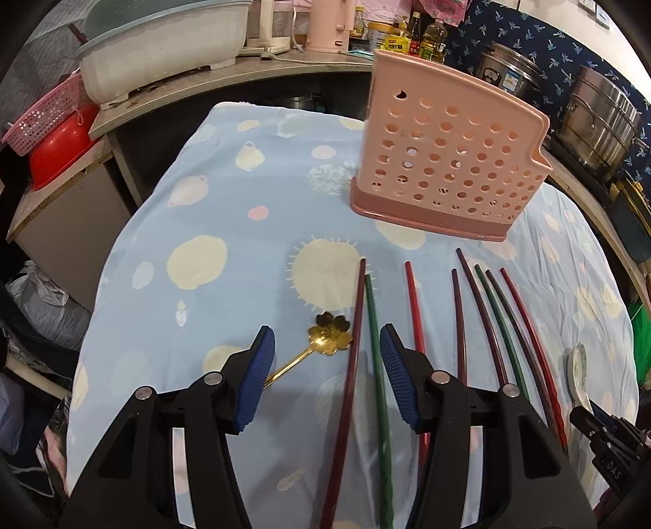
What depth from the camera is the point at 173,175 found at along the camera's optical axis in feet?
0.780

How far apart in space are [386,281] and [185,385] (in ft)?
0.536

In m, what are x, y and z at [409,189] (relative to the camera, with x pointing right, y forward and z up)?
(0.072, 0.202, 0.065)

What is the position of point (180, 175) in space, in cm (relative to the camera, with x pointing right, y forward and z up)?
(-16.5, 23.8, 10.1)

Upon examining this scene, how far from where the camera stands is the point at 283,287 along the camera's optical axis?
17.9 centimetres

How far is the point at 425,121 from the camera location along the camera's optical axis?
5.88 inches

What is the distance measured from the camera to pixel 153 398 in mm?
60

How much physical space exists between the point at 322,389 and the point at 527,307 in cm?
20.7

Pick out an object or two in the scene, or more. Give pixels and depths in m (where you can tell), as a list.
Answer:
- pink perforated utensil holder [447, 162]: 0.172 m
- red basin [56, 147]
- gold flower-shaped spoon [329, 335]: 0.160 m
- green chopstick [374, 346]
- covered dish rack [162, 44]
- maroon chopstick [354, 346]: 0.158 m

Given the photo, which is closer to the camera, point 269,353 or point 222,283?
point 269,353

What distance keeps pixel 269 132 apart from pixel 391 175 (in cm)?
18.4

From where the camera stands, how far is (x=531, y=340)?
164 millimetres

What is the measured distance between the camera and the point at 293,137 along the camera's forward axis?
290mm

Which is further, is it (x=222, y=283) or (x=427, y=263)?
(x=427, y=263)

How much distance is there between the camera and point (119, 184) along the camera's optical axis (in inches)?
15.31

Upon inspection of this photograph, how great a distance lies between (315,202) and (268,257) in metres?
0.077

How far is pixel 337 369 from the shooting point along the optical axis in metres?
0.149
